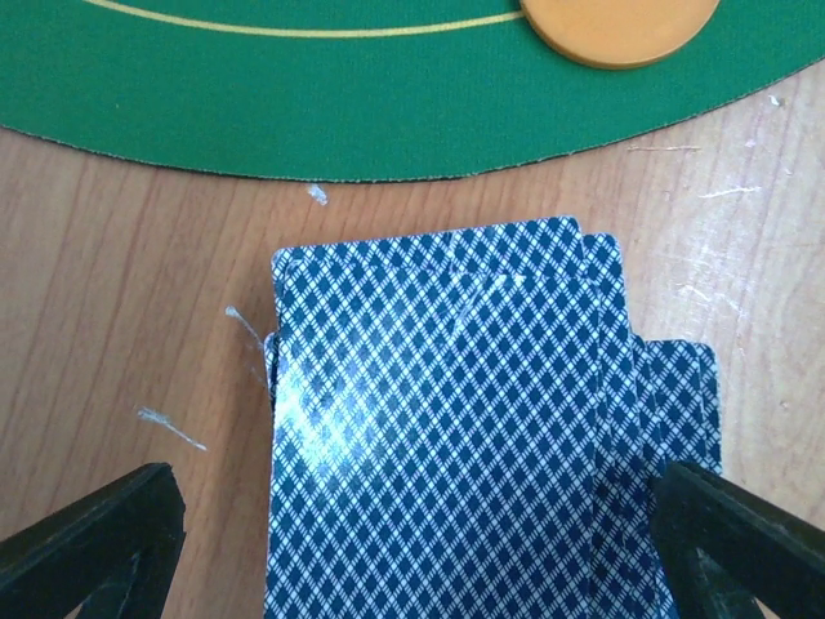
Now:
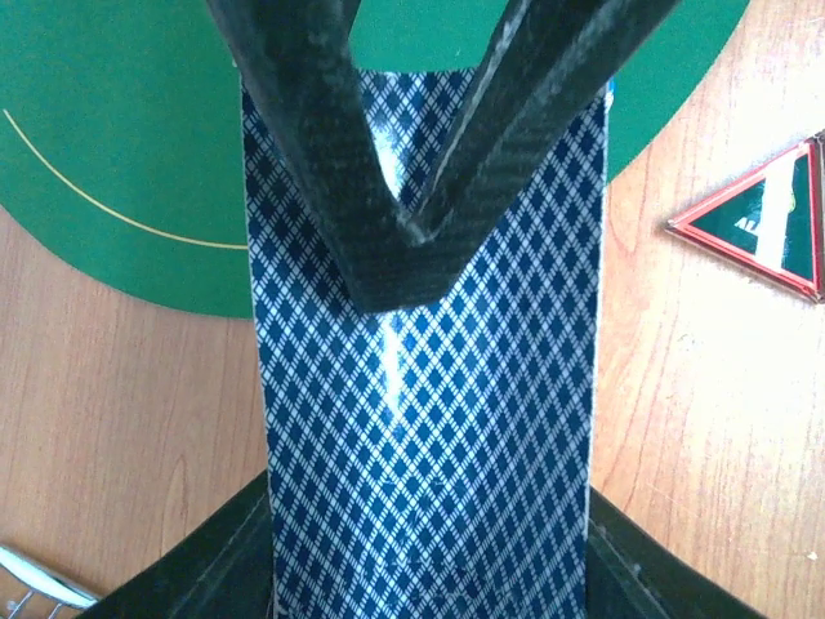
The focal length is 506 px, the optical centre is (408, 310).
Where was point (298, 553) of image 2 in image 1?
moved
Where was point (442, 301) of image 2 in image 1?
moved
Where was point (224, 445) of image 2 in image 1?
[34, 407]
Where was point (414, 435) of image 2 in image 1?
moved
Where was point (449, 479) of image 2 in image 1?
moved
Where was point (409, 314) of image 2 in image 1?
moved
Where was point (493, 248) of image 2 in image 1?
moved
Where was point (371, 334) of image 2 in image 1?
moved
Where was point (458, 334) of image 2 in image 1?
moved
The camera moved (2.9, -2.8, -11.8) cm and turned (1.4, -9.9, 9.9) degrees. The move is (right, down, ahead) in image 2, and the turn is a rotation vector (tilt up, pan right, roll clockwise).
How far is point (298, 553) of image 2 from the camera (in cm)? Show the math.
In image 1: it moved, so can't triangulate
Depth by eye ~ 8.0 cm
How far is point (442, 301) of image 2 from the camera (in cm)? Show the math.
In image 1: it moved, so can't triangulate
Depth by eye ~ 8.1 cm
